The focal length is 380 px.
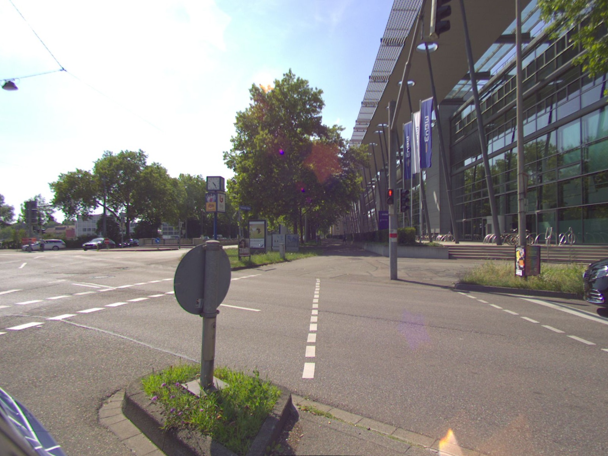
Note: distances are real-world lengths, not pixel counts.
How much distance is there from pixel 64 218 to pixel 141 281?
61.7 meters

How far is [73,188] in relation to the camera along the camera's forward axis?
206ft

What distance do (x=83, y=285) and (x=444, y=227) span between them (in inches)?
1789

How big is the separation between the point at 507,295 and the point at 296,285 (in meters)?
6.06

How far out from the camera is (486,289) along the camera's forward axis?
10.6m

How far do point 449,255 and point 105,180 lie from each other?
203ft

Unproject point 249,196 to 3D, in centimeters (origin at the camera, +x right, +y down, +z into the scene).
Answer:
(-508, -285, 3564)

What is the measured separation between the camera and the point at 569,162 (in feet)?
83.6

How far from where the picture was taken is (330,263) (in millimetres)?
19761

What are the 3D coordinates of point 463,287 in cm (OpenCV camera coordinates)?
(473, 172, 1101)

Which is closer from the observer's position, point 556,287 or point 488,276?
point 556,287

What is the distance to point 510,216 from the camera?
34751 mm

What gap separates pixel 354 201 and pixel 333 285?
2585 centimetres

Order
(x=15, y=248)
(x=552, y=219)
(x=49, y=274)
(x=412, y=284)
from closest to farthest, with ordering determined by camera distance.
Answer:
1. (x=412, y=284)
2. (x=49, y=274)
3. (x=552, y=219)
4. (x=15, y=248)

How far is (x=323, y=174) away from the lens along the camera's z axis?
111 ft

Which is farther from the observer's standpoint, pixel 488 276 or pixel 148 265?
pixel 148 265

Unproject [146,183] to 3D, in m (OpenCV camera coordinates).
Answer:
(-27.16, -7.49, 66.80)

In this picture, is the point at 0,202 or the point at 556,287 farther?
the point at 0,202

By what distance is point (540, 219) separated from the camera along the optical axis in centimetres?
2962

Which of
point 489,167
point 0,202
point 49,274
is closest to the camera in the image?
point 49,274

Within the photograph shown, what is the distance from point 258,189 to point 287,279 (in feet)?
75.4

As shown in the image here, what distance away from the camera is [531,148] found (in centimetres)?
3210

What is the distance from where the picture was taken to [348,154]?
38.8 m
